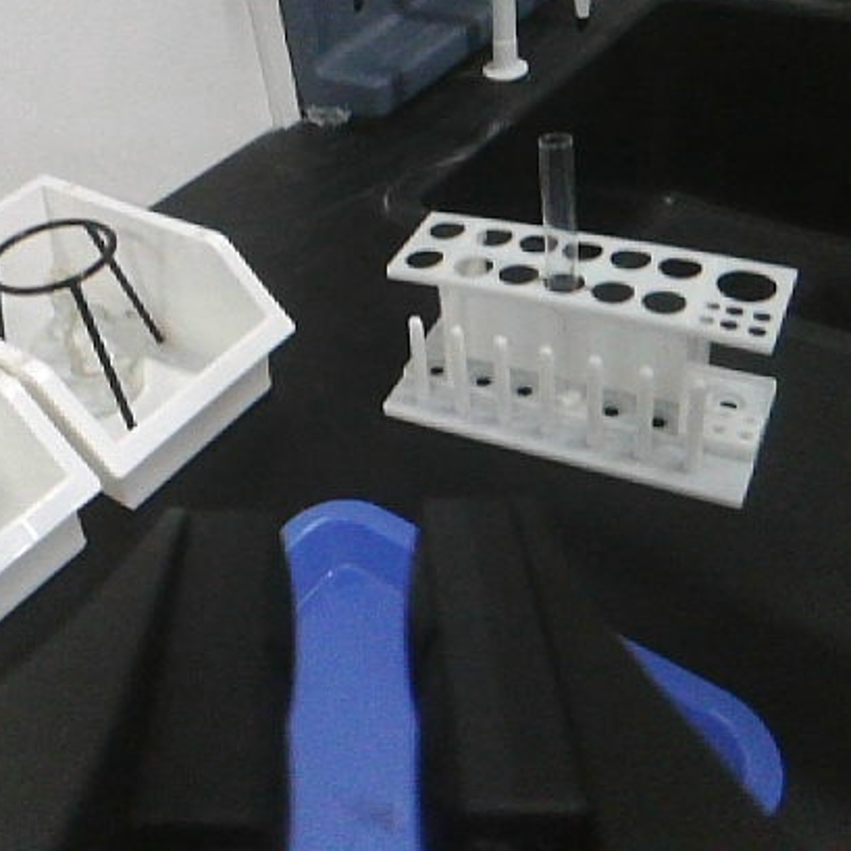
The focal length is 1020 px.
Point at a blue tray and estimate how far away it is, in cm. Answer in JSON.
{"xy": [350, 662], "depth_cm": 52.5}
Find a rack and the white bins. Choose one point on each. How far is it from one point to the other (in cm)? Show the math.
Rack: at (591, 346), depth ≈ 59.2 cm
White bins: at (17, 415), depth ≈ 55.9 cm
Offset across the image ≈ 32.2 cm
Depth offset = 59.2 − 55.9 = 3.3 cm
Total distance = √(offset across the image² + depth offset²) = √(32.2² + 3.3²) = 32.4 cm
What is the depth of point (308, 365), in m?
0.719
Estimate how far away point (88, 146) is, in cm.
85.9
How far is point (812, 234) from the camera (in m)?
0.995
